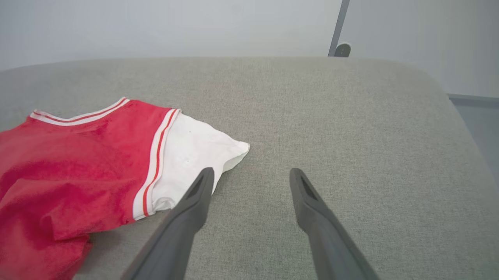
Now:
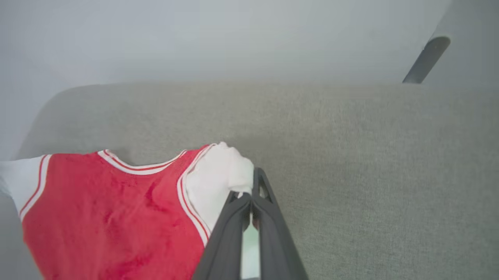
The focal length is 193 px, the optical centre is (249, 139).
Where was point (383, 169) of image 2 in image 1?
[297, 90]
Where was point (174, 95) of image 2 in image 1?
[128, 59]
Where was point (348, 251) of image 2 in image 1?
[272, 139]
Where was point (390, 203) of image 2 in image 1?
[302, 108]
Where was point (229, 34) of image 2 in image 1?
[182, 21]
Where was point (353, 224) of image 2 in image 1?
[275, 122]
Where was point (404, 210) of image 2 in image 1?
[312, 111]
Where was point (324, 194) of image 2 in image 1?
[254, 106]
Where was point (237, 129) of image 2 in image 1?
[185, 75]
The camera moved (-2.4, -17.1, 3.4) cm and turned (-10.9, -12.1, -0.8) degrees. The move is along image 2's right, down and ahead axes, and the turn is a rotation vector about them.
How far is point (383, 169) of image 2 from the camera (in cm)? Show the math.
Match in image 1: (297, 90)
Lens distortion: small
Corrected for the turn = (297, 90) rotated by (10.9, 12.1, 0.8) degrees = (350, 43)
Parallax in y = 43 − 169 = -126 px
Pixels from centre = 43 − 139 = -96 px
Depth = (focal length × move down − pixels from centre × move ahead) ÷ parallax = (193 × (-17.1) − (-96) × 3.4) ÷ (-126) = (-3300.3 − (-326.4)) ÷ (-126) = -2973.9 ÷ (-126) = 23.6 cm
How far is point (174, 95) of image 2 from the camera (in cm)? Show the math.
Match in image 1: (128, 59)
Lens distortion: small
Corrected for the turn = (128, 59) rotated by (10.9, 12.1, 0.8) degrees = (172, 22)
Parallax in y = 22 − 95 = -73 px
Pixels from centre = 22 − 139 = -117 px
Depth = (focal length × move down − pixels from centre × move ahead) ÷ parallax = (193 × (-17.1) − (-117) × 3.4) ÷ (-73) = (-3300.3 − (-397.8)) ÷ (-73) = -2902.5 ÷ (-73) = 39.8 cm
